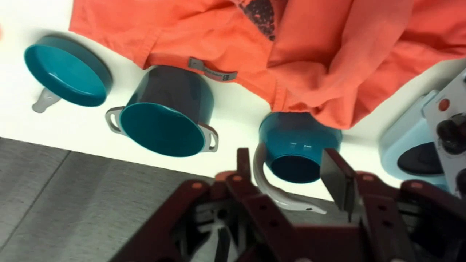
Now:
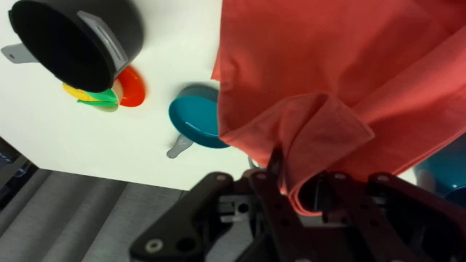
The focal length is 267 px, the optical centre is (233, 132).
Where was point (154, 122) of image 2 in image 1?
[13, 69]
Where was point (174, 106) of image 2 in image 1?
[34, 53]
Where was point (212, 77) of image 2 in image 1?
[70, 28]
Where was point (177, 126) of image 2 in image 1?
[39, 77]
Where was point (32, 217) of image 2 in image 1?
out of view
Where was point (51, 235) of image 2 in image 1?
out of view
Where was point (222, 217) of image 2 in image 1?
on the gripper
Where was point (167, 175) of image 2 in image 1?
[39, 130]
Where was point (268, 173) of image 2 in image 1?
on the gripper
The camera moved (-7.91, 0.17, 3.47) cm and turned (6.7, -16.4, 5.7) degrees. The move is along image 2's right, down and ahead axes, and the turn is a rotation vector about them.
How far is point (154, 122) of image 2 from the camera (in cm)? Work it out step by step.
Same point in image 1: (13, 69)
Lens distortion: small
With the camera's turn undone = (13, 69) rotated by (-6.7, 16.4, -5.7) degrees = (119, 124)
Disparity in x = 119 - 154 = -35 px
Pixels from centre = 119 - 233 = -114 px
Depth = (focal length * move right - pixels from centre * move ahead) / disparity = (267 * (-7.91) - (-114) * 3.47) / (-35) = (-2111.97 - (-395.58)) / (-35) = -1716.39 / (-35) = 49.0 cm
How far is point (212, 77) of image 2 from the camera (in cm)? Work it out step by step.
Same point in image 1: (70, 28)
Lens distortion: small
With the camera's turn undone = (70, 28) rotated by (-6.7, 16.4, -5.7) degrees = (158, 83)
Disparity in x = 158 - 212 = -54 px
Pixels from centre = 158 - 233 = -75 px
Depth = (focal length * move right - pixels from centre * move ahead) / disparity = (267 * (-7.91) - (-75) * 3.47) / (-54) = (-2111.97 - (-260.25)) / (-54) = -1851.72 / (-54) = 34.3 cm
